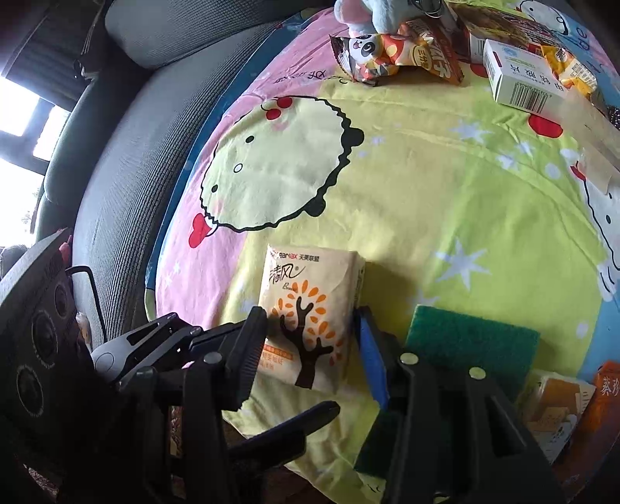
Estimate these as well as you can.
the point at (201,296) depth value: 0.178m.
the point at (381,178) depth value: 0.135m.
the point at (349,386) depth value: 0.119m.
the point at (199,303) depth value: 0.178m.
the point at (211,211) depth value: 0.193m.
